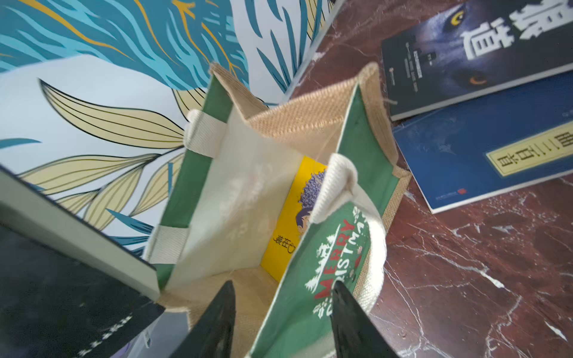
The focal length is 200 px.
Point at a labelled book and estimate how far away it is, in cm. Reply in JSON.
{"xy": [488, 46], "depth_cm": 26.1}
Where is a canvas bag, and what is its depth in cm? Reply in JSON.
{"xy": [195, 228], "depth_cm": 23.3}
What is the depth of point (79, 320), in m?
0.091
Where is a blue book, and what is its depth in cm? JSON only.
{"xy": [488, 146], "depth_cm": 24.5}
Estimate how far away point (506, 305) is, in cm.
21.8
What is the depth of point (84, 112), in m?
0.299
